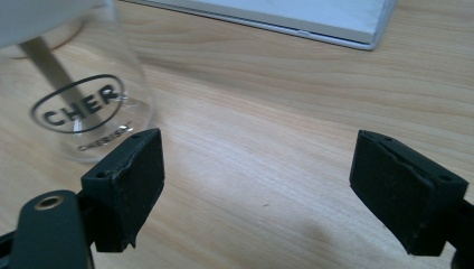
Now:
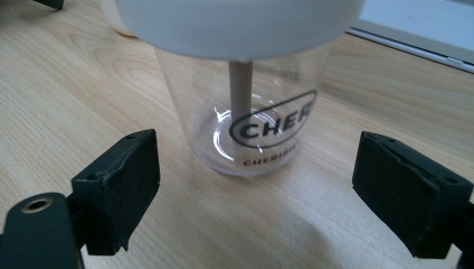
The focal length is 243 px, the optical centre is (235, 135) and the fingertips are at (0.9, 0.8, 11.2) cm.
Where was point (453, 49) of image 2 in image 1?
[302, 23]
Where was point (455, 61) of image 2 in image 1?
[304, 32]
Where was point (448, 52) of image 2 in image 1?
[299, 25]
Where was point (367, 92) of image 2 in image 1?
[227, 70]
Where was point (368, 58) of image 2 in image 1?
[234, 40]
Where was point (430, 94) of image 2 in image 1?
[282, 64]
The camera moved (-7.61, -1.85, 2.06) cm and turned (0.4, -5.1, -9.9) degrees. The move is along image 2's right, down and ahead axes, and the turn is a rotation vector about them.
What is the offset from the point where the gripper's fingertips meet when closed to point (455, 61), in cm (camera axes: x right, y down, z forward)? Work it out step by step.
Same point in image 1: (304, 32)
Lens distortion: small
Corrected for the turn = (304, 32) rotated by (-0.4, 5.1, 9.9) degrees = (345, 46)
Shift in x = 345 − 455 = -110 px
Pixels from centre = 345 − 235 = 110 px
Depth = (focal length × move right − pixels from centre × move ahead) / shift = (243 × (-7.61) − 110 × 2.06) / (-110) = (-1849.23 − 226.6) / (-110) = -2075.83 / (-110) = 18.9 cm
Right of the camera = (x − centre x) × depth / focal length = (455 − 235) × 18.9 / 243 = 17.1 cm
Down from the camera = (y − centre y) × depth / focal length = (61 − 135) × 18.9 / 243 = -5.8 cm
Offset = (right, down, depth) − fingertips = (17.1, -5.8, 18.9) − (0.9, 0.8, 11.2) = (16.2, -6.6, 7.7) cm
Between the fingers? no
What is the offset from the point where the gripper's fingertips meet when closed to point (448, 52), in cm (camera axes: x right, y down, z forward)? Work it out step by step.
Same point in image 1: (299, 25)
Lens distortion: small
Corrected for the turn = (299, 25) rotated by (-0.4, 5.1, 9.9) degrees = (341, 38)
Shift in x = 341 − 448 = -107 px
Pixels from centre = 341 − 235 = 106 px
Depth = (focal length × move right − pixels from centre × move ahead) / shift = (243 × (-7.61) − 106 × 2.06) / (-107) = (-1849.23 − 218.36) / (-107) = -2067.59 / (-107) = 19.3 cm
Right of the camera = (x − centre x) × depth / focal length = (448 − 235) × 19.3 / 243 = 16.9 cm
Down from the camera = (y − centre y) × depth / focal length = (52 − 135) × 19.3 / 243 = -6.6 cm
Offset = (right, down, depth) − fingertips = (16.9, -6.6, 19.3) − (0.9, 0.8, 11.2) = (16.0, -7.4, 8.1) cm
Between the fingers? no
